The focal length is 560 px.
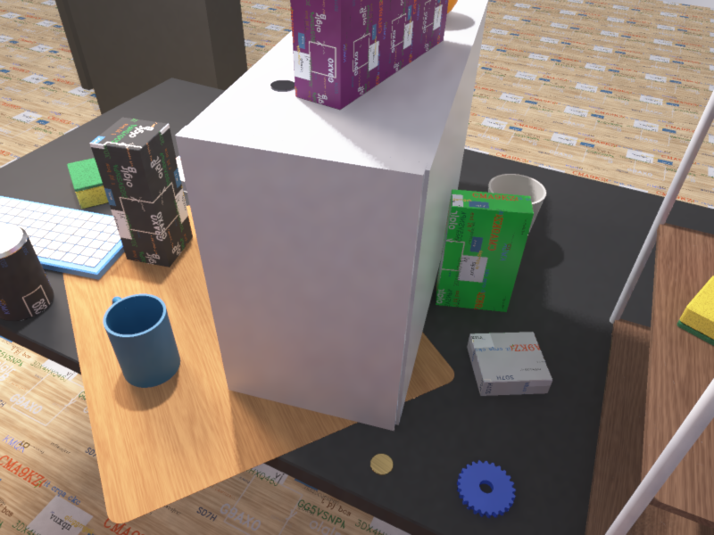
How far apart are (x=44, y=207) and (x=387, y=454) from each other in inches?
27.02

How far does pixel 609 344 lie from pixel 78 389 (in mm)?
1247

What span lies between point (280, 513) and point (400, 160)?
0.98 meters

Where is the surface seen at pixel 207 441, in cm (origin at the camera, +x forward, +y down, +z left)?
(61.3, 19.0, 16.3)

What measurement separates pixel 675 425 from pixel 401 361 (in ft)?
0.77

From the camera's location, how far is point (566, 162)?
91.18 inches

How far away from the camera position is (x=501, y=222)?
2.229 feet

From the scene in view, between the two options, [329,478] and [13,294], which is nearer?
[329,478]

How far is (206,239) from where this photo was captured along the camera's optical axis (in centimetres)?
51.5

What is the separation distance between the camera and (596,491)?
0.57 meters

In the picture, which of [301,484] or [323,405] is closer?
[323,405]

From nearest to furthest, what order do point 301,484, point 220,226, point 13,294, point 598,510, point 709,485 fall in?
1. point 709,485
2. point 220,226
3. point 598,510
4. point 13,294
5. point 301,484

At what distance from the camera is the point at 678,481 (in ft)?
1.34

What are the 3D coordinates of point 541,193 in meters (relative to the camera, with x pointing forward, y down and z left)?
(0.825, -0.109, -0.271)

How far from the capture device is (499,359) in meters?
0.68

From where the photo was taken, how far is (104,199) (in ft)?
3.10

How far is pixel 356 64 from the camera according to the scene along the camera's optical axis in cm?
48.6
